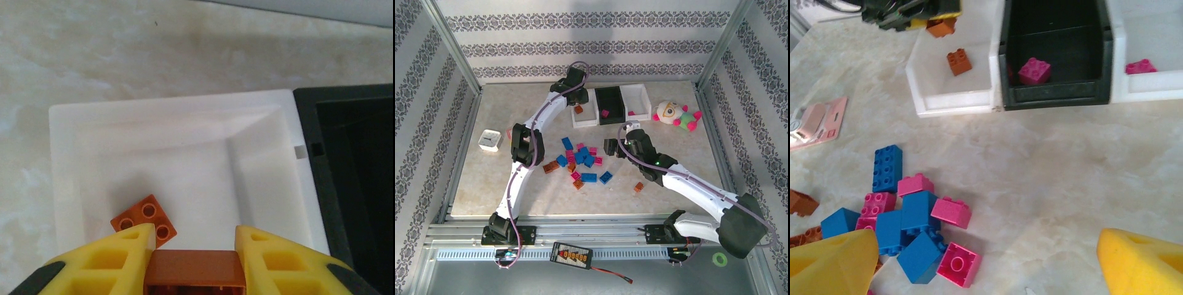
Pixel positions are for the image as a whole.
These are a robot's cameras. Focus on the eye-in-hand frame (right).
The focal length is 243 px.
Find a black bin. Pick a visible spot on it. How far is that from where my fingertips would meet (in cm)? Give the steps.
Where the fingertips would meet: at (988, 241), depth ≈ 9.3 cm
Black bin: at (1057, 95), depth ≈ 27.8 cm
Forward = object depth − fingertip depth = 27.8 − 9.3 = 18.5 cm
Right of the fingertips ≈ 8.1 cm
Down from the fingertips ≈ -9.8 cm
Total distance = √(forward² + right² + down²) = √(18.5² + 8.1² + (-9.8)²) = 22.4 cm
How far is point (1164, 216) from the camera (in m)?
0.223
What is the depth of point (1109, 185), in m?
0.250
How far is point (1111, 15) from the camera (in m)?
0.256
